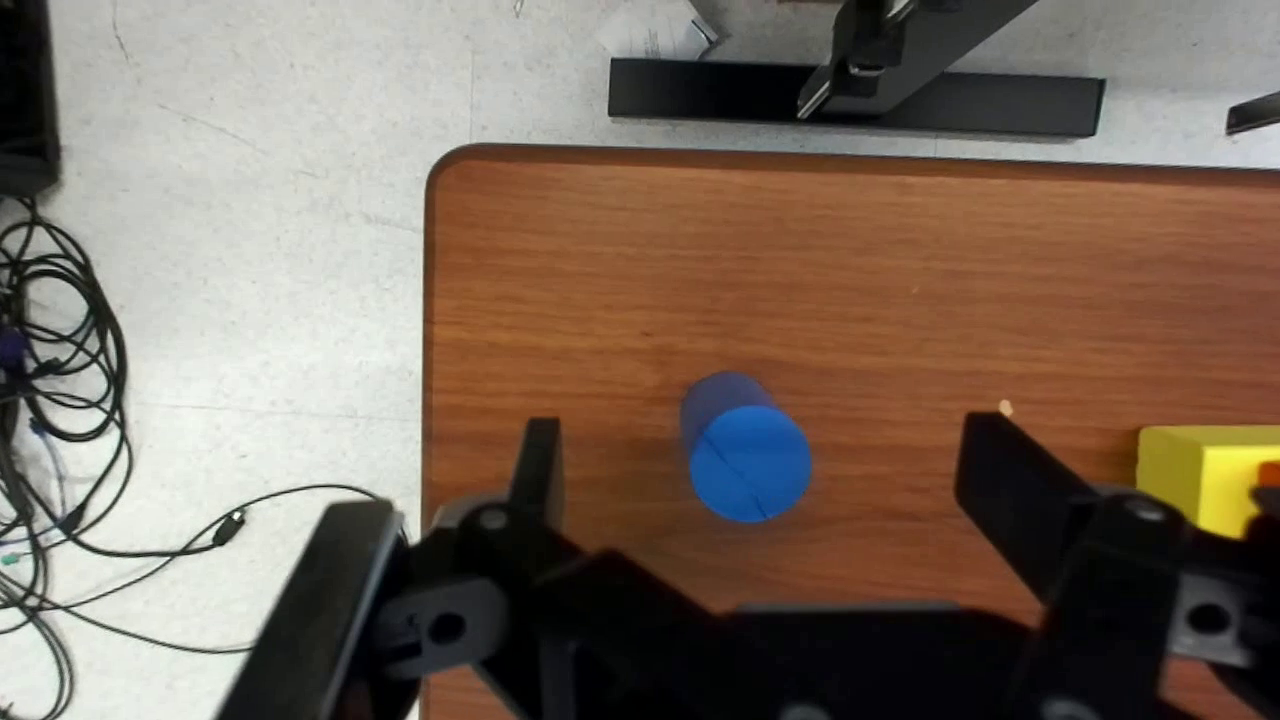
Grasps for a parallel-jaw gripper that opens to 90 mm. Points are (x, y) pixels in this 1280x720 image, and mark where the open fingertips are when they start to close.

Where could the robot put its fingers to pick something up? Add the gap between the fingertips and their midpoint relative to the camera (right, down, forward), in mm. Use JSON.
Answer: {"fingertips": [[650, 459], [828, 404]], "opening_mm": 51, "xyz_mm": [27, 20, 202]}

